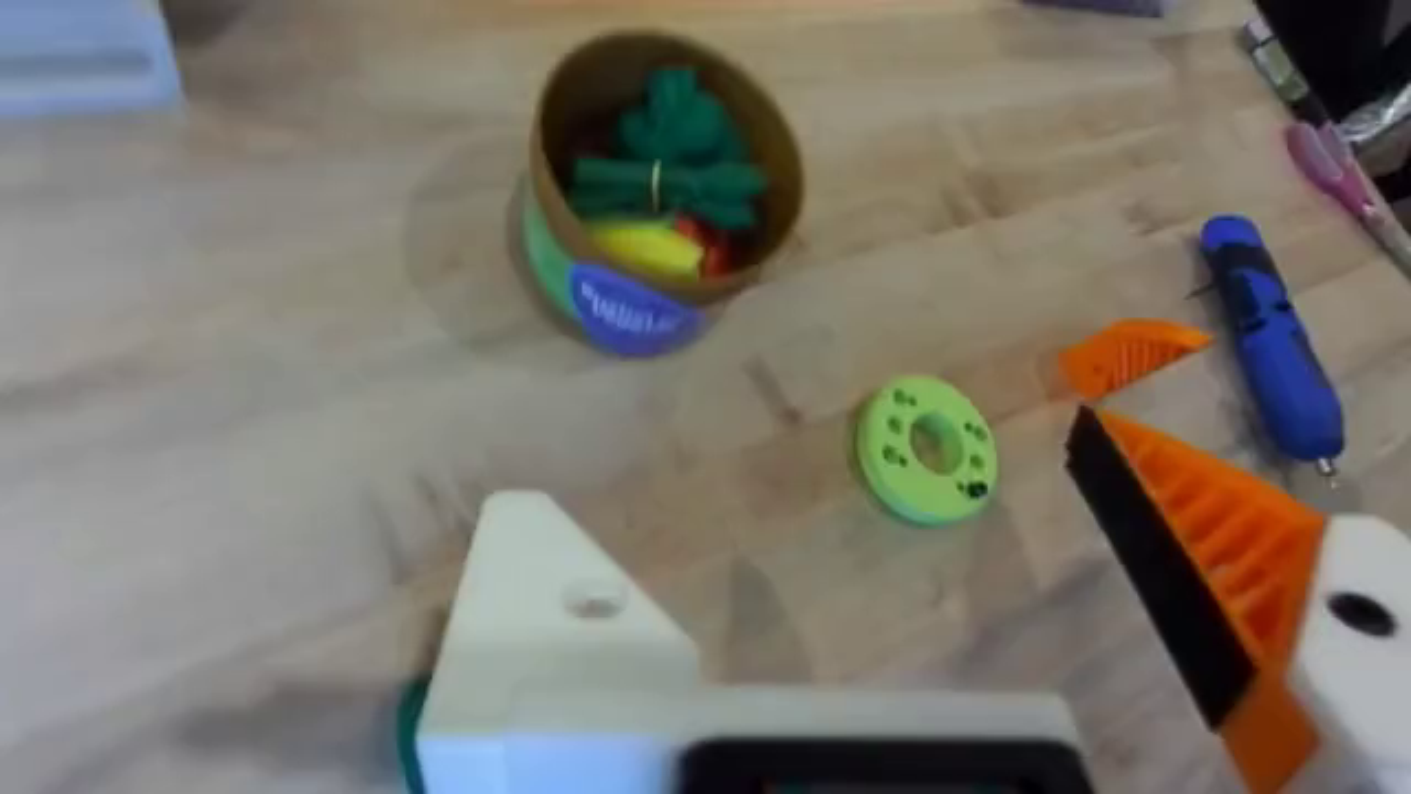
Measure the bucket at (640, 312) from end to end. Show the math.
Actual size ~ 15.4 cm
Edge pixels: (540, 289), (750, 79)
Size in the image = sqrt((750 - 540)**2 + (289 - 79)**2) = 297 px
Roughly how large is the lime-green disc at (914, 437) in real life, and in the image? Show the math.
Actual size ~ 8.8 cm
Edge pixels: (879, 390), (971, 512)
Size in the image = sqrt((971 - 879)**2 + (512 - 390)**2) = 153 px
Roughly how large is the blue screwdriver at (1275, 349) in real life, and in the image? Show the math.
Actual size ~ 21.9 cm
Edge pixels: (1220, 216), (1328, 477)
Size in the image = sqrt((1328 - 1220)**2 + (477 - 216)**2) = 282 px
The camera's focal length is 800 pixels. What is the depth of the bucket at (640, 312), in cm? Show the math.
Depth = focal length * actual size / size in the image = 800 * 15.4 / 297 = 41.5 cm
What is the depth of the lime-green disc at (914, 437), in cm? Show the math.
Depth = focal length * actual size / size in the image = 800 * 8.8 / 153 = 46.0 cm
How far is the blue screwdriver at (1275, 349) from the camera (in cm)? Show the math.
Depth = focal length * actual size / size in the image = 800 * 21.9 / 282 = 62.1 cm
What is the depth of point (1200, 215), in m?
0.689
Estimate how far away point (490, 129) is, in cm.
46.8
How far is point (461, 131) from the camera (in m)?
0.461
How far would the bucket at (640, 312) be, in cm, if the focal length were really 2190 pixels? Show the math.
Depth = focal length * actual size / size in the image = 2190 * 15.4 / 297 = 113.6 cm
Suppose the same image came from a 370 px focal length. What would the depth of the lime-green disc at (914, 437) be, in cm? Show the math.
Depth = focal length * actual size / size in the image = 370 * 8.8 / 153 = 21.3 cm
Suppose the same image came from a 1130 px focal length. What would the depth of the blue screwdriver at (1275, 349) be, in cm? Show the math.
Depth = focal length * actual size / size in the image = 1130 * 21.9 / 282 = 87.8 cm
